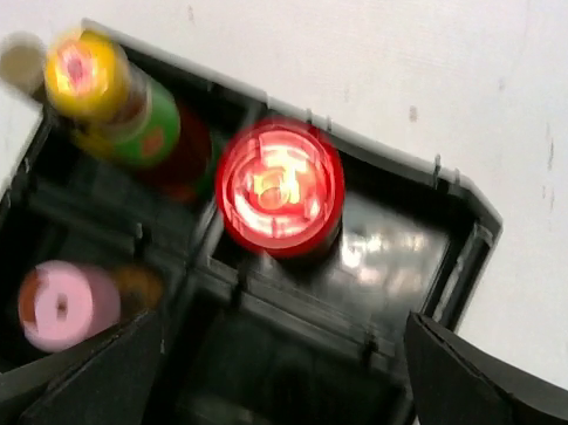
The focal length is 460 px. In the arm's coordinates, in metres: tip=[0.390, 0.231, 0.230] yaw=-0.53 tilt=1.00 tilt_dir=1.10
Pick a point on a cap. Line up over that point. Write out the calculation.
Cap: pixel (86, 66)
Where the gripper would land: (312, 322)
Offset right in the picture ~ -0.085 m
Offset up in the picture ~ 0.103 m
Picture right, in the arm's axes = (cos(yaw), sin(yaw)) = (cos(-0.53), sin(-0.53)) = (0.863, -0.506)
Picture up, in the arm's axes = (-sin(yaw), cos(yaw)) = (0.506, 0.863)
Move = offset right * picture right + offset up * picture up = -0.085 * (0.863, -0.506) + 0.103 * (0.506, 0.863) = (-0.021, 0.132) m
New position = tip + move = (0.390, 0.231) + (-0.021, 0.132) = (0.369, 0.363) m
Distance to move = sqrt((-0.021)**2 + 0.132**2) = 0.134 m
Lined up before the move (within 0.02 m)? 0.134 >= 0.02, so no
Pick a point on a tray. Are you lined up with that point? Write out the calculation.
Tray: pixel (281, 404)
Where the gripper would land: (312, 322)
Offset right in the picture ~ -0.031 m
Offset up in the picture ~ -0.064 m
Picture right, in the arm's axes = (cos(yaw), sin(yaw)) = (cos(-0.53), sin(-0.53)) = (0.863, -0.506)
Picture up, in the arm's axes = (-sin(yaw), cos(yaw)) = (0.506, 0.863)
Move = offset right * picture right + offset up * picture up = -0.031 * (0.863, -0.506) + (-0.064) * (0.506, 0.863) = (-0.059, -0.040) m
New position = tip + move = (0.390, 0.231) + (-0.059, -0.040) = (0.331, 0.191) m
Distance to move = sqrt((-0.059)**2 + (-0.040)**2) = 0.071 m
Lined up (within 0.02 m)? 0.071 >= 0.02, so no
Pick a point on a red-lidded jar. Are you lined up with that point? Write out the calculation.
Red-lidded jar: pixel (281, 182)
Where the gripper would land: (312, 322)
Offset right in the picture ~ -0.011 m
Offset up in the picture ~ 0.069 m
Picture right, in the arm's axes = (cos(yaw), sin(yaw)) = (cos(-0.53), sin(-0.53)) = (0.863, -0.506)
Picture up, in the arm's axes = (-sin(yaw), cos(yaw)) = (0.506, 0.863)
Move = offset right * picture right + offset up * picture up = -0.011 * (0.863, -0.506) + 0.069 * (0.506, 0.863) = (0.025, 0.065) m
New position = tip + move = (0.390, 0.231) + (0.025, 0.065) = (0.415, 0.296) m
Distance to move = sqrt(0.025**2 + 0.065**2) = 0.070 m
Lined up (within 0.02 m)? 0.070 >= 0.02, so no
